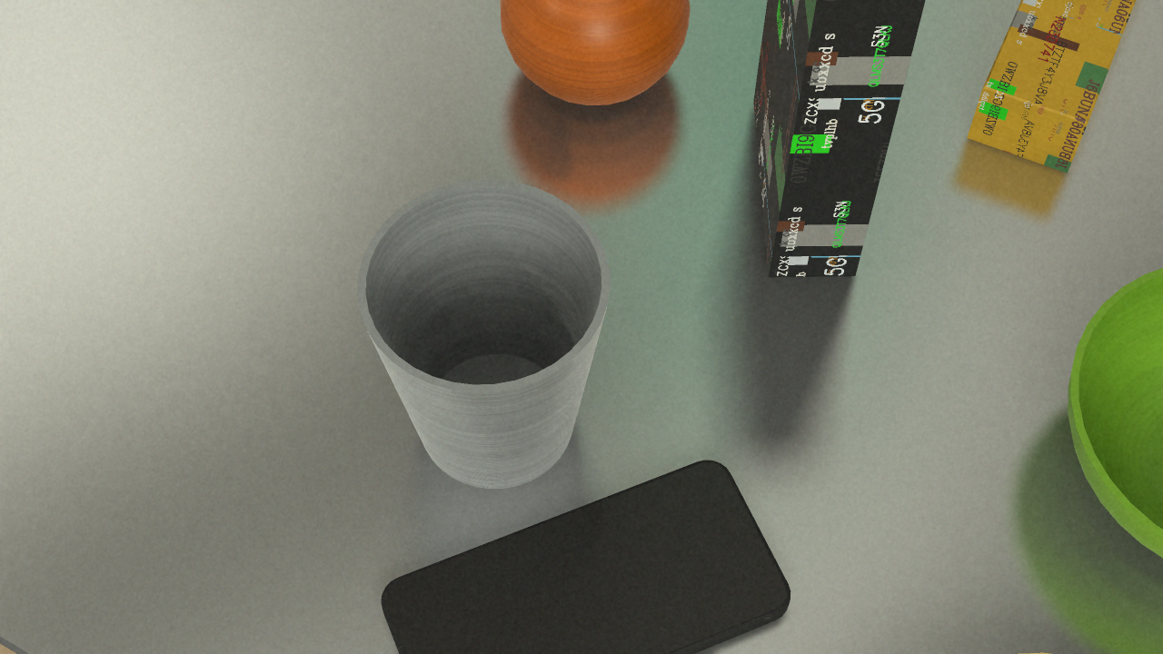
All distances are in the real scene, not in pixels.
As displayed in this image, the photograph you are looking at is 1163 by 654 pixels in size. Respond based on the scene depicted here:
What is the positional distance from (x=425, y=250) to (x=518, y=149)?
0.14 m

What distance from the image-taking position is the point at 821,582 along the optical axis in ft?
2.14

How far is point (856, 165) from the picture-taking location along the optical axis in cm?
65.5

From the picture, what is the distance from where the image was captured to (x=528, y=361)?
697 mm

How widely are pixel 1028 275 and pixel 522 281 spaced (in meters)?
0.22

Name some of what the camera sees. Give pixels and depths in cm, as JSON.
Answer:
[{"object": "cup", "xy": [487, 322], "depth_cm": 68.2}]

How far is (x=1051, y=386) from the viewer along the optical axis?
0.70 meters

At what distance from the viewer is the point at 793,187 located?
66.7 cm

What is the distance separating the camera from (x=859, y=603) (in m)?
0.65

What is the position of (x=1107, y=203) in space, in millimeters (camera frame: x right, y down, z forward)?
(231, -54, 743)

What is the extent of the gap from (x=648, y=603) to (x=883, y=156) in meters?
0.19

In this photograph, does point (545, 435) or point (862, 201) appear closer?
point (545, 435)

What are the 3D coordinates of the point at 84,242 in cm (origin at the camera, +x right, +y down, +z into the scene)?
(-21.5, -3.6, 73.3)

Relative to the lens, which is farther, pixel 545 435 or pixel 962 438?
pixel 962 438

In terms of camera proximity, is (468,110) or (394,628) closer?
(394,628)

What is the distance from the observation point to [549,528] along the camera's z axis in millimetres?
654

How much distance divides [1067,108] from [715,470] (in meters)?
0.22

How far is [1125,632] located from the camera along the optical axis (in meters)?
0.64
